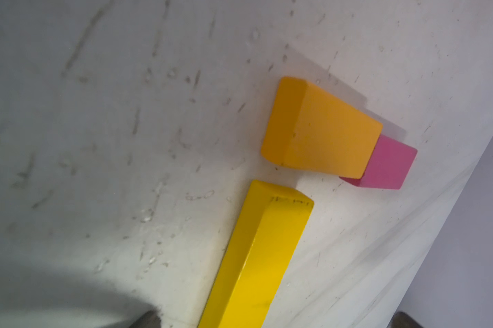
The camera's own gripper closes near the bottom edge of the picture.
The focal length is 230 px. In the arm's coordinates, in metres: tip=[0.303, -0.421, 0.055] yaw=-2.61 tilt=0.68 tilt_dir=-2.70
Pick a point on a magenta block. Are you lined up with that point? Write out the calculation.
Magenta block: pixel (387, 162)
Going straight down, the gripper lands at: (252, 292)
Gap right in the picture ≈ 0.095 m
Gap up in the picture ≈ 0.037 m
Picture right, in the arm's axes = (cos(yaw), sin(yaw)) = (cos(-2.61), sin(-2.61)) = (-0.862, -0.507)
Picture up, in the arm's axes = (-sin(yaw), cos(yaw)) = (0.507, -0.862)
Move = gap right · picture right + gap up · picture up = 0.095 · (-0.862, -0.507) + 0.037 · (0.507, -0.862) = (-0.063, -0.080) m
New position = tip + move = (0.303, -0.421) + (-0.063, -0.080) = (0.240, -0.501) m
Length of the move = √((-0.063)² + (-0.080)²) = 0.102 m
Lined up (within 0.02 m)? 0.102 ≥ 0.02, so no
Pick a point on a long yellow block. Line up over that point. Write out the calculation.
Long yellow block: pixel (253, 276)
Going straight down, the gripper lands at: (252, 292)
Gap right in the picture ≈ 0.001 m
Gap up in the picture ≈ 0.009 m
Picture right, in the arm's axes = (cos(yaw), sin(yaw)) = (cos(-2.61), sin(-2.61)) = (-0.862, -0.507)
Picture up, in the arm's axes = (-sin(yaw), cos(yaw)) = (0.507, -0.862)
Move = gap right · picture right + gap up · picture up = 0.001 · (-0.862, -0.507) + 0.009 · (0.507, -0.862) = (0.004, -0.008) m
New position = tip + move = (0.303, -0.421) + (0.004, -0.008) = (0.307, -0.429) m
Length of the move = √(0.004² + (-0.008)²) = 0.009 m
Lined up before moving (within 0.02 m)? 0.009 < 0.02, so yes
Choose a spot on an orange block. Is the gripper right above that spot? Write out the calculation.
Orange block: pixel (325, 134)
Going straight down, the gripper lands at: (252, 292)
Gap right in the picture ≈ 0.035 m
Gap up in the picture ≈ 0.064 m
Picture right, in the arm's axes = (cos(yaw), sin(yaw)) = (cos(-2.61), sin(-2.61)) = (-0.862, -0.507)
Picture up, in the arm's axes = (-sin(yaw), cos(yaw)) = (0.507, -0.862)
Move = gap right · picture right + gap up · picture up = 0.035 · (-0.862, -0.507) + 0.064 · (0.507, -0.862) = (0.002, -0.073) m
New position = tip + move = (0.303, -0.421) + (0.002, -0.073) = (0.305, -0.494) m
Length of the move = √(0.002² + (-0.073)²) = 0.073 m
Lined up (within 0.02 m)? 0.073 ≥ 0.02, so no
